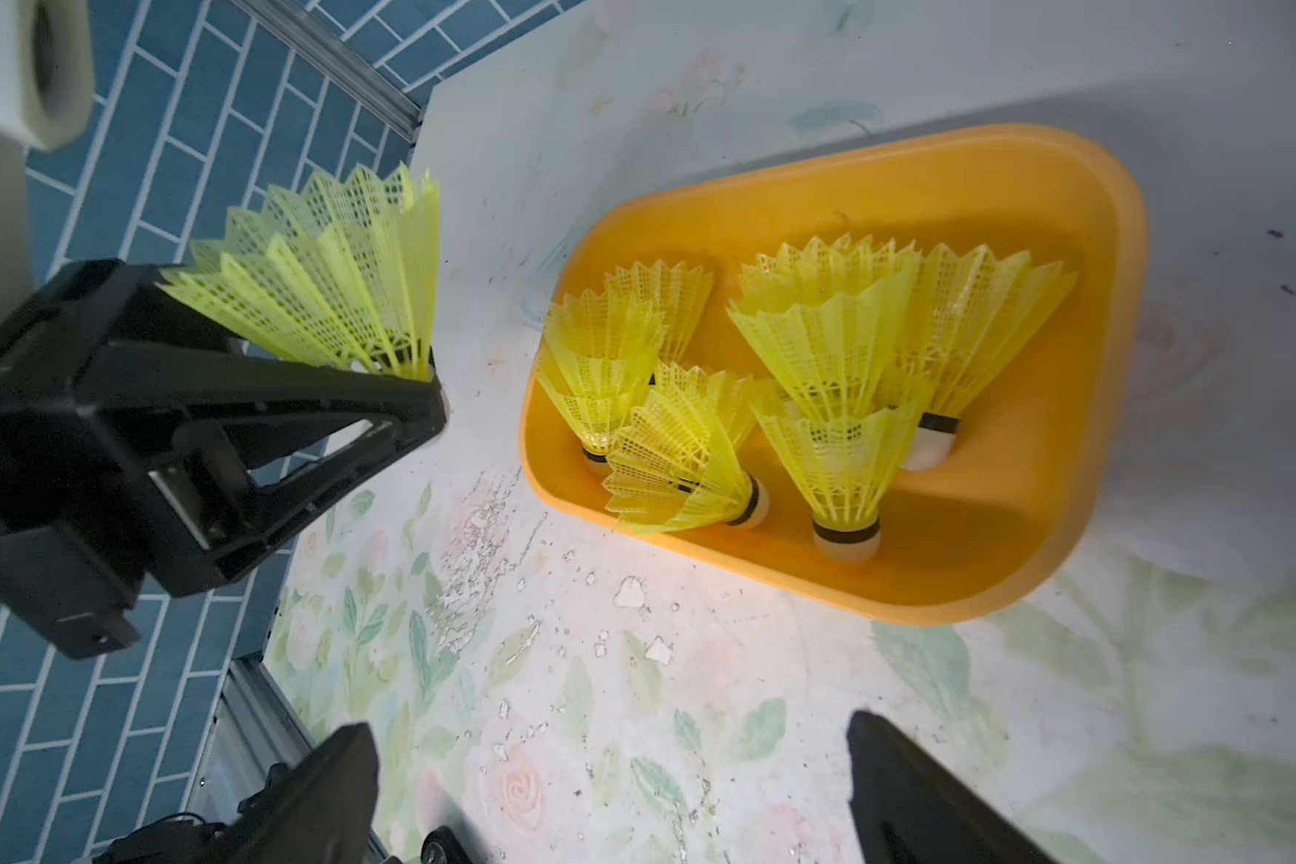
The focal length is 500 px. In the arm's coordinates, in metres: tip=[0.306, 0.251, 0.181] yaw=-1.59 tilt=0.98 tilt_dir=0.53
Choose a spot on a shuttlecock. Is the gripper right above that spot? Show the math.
Shuttlecock: at (318, 273)
Where the gripper would land: (834, 682)
Offset right in the image ≈ -0.062 m
Offset up in the image ≈ 0.102 m
Image right, in the arm's axes = (cos(yaw), sin(yaw)) = (cos(-1.59), sin(-1.59)) = (-0.019, -1.000)
Image up, in the arm's axes = (-sin(yaw), cos(yaw)) = (1.000, -0.019)
Move = offset right × image right + offset up × image up = -0.062 × (-0.019, -1.000) + 0.102 × (1.000, -0.019) = (0.103, 0.060) m
New position = tip + move = (0.306, 0.251) + (0.103, 0.060) = (0.409, 0.311) m
Length of the move = √(0.103² + 0.060²) = 0.119 m
Lined up (within 0.02 m)? 0.119 ≥ 0.02, so no
